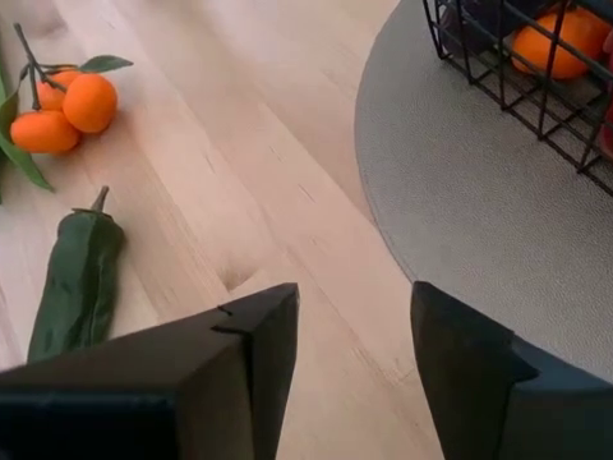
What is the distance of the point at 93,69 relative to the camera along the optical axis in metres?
0.337

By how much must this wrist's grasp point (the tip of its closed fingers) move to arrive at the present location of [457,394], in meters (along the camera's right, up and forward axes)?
(0.016, -0.013, -0.028)

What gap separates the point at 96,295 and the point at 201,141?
0.425ft

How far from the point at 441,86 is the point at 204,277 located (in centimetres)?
20.1

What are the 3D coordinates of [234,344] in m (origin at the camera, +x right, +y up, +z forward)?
(-0.010, -0.017, 0.061)

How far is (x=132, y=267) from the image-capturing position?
0.945 ft

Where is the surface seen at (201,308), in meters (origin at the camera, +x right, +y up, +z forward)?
(-0.066, -0.049, 0.264)

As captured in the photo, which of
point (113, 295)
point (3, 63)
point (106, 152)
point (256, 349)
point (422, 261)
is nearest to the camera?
point (256, 349)

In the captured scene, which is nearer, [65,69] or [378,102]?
[378,102]

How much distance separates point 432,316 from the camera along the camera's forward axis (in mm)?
91

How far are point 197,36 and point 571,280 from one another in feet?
1.092

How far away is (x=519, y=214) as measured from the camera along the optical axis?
233mm

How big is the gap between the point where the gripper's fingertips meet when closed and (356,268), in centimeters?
14.0

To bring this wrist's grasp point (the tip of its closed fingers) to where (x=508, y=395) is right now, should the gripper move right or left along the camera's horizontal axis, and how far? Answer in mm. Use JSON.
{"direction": "right", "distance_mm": 19}

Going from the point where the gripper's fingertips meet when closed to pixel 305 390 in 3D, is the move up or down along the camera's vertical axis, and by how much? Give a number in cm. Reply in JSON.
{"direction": "down", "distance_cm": 6.9}

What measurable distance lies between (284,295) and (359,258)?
158 mm

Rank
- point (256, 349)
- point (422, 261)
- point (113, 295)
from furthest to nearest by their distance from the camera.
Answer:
point (113, 295) → point (422, 261) → point (256, 349)

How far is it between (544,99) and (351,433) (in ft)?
0.659

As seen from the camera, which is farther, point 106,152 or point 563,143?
point 106,152

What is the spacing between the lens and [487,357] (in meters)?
0.072

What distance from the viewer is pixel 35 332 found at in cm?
26.1

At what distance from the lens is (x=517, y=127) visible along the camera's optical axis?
0.829 ft

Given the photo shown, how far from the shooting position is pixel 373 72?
29.6cm

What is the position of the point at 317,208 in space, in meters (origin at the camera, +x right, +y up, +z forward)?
(0.007, 0.013, 0.269)

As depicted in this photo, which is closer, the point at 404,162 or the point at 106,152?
the point at 404,162

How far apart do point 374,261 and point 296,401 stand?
0.295ft

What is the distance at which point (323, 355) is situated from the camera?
234 millimetres
